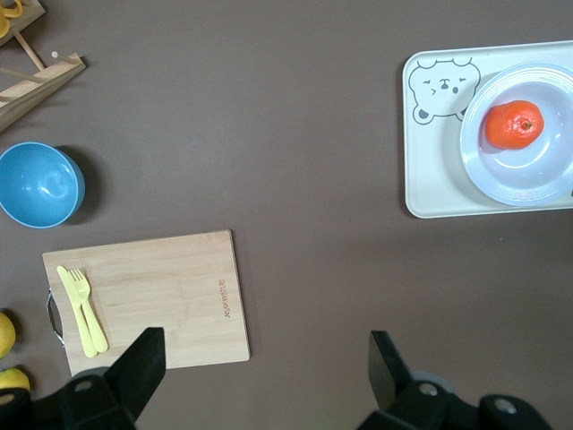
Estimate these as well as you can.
### I need to know: is the wooden cutting board located at (169,296) nearer the camera than the orange located at (513,126) is? Answer yes or no.
no

### Compute the depth of the point at (184,55) in camera coordinates. [cm] Number only.
55.5

### What is the distance between the camera and the cream bear-printed tray located at (430,179)? [cm] Number only.
57.9

### Find the real distance, not the image one, between the cream bear-printed tray located at (430,179) and the pale plate located at (528,184). [cm] Number only.
16.7

